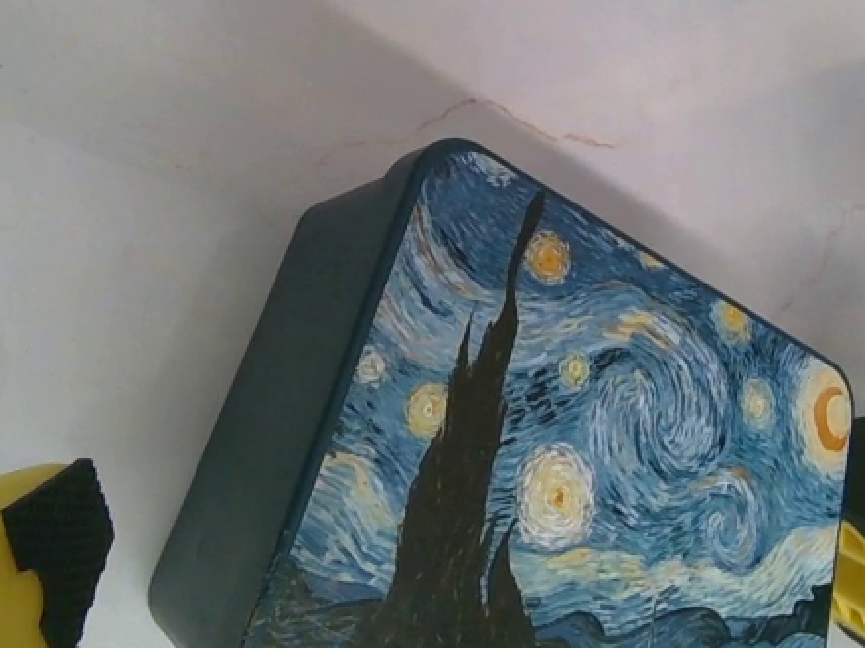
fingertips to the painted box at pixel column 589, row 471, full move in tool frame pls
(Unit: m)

0.026 m right, then 0.062 m down, then 0.069 m forward

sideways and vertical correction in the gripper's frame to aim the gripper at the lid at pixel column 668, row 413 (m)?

0.049 m right, then 0.061 m down

